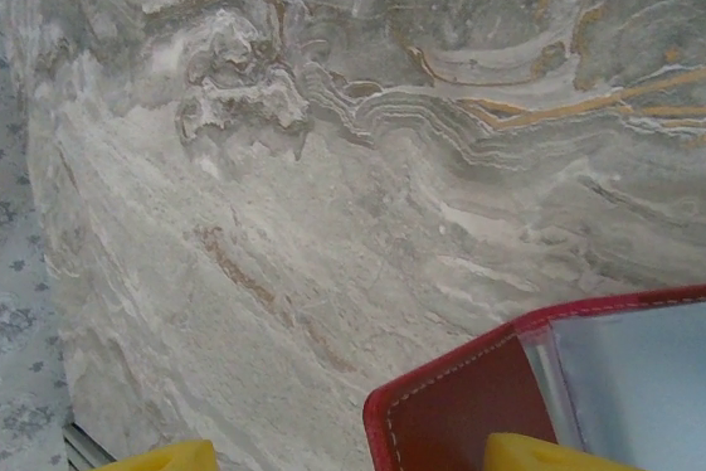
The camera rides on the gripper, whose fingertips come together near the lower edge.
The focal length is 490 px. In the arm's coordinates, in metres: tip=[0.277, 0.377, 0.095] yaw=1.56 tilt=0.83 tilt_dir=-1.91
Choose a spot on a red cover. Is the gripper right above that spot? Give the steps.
Red cover: at (432, 418)
Going straight down, the gripper lands at: (527, 359)
Gap right in the picture: about 0.010 m, after correcting for the viewing angle (in raw pixels, the point is left of the landing spot)
Gap up in the picture: about 0.008 m, after correcting for the viewing angle (in raw pixels, the point is below the landing spot)
Picture right, in the arm's axes = (cos(yaw), sin(yaw)) = (cos(1.56), sin(1.56)) = (0.011, 1.000)
Picture up, in the arm's axes = (-sin(yaw), cos(yaw)) = (-1.000, 0.011)
Move = gap right * picture right + gap up * picture up = 0.010 * (0.011, 1.000) + 0.008 * (-1.000, 0.011) = (-0.008, 0.010) m
Target = tip + move = (0.277, 0.377) + (-0.008, 0.010) = (0.269, 0.387) m
Length of the move = sqrt((-0.008)^2 + 0.010^2) = 0.013 m
Lined up (within 0.02 m)? 0.013 < 0.02, so yes
